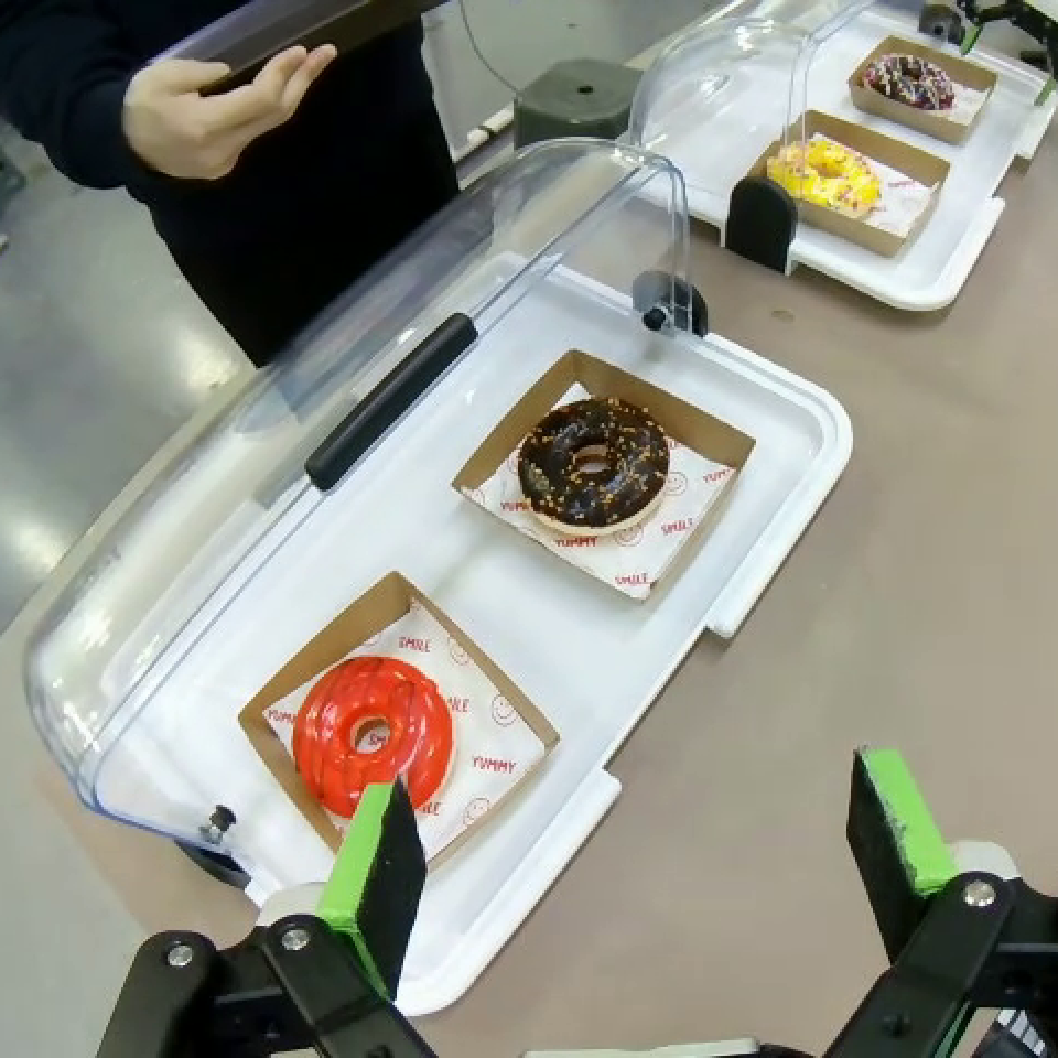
To be horizontally centred in the photo, the red glazed donut at <362, 693> would need to move right.
Moving the chocolate donut at <594, 463> over to the red glazed donut at <362, 693> requires a horizontal shift in the frame to the left.
Sliding the chocolate donut at <594, 463> over to the red glazed donut at <362, 693> would move it in the image in this vertical direction: down.
The move from the red glazed donut at <362, 693> to the shallow brown cardboard carton at <386, 600> in camera left/right, up/down and forward/back is 0.01 m to the right, 0.05 m up and 0.04 m forward.
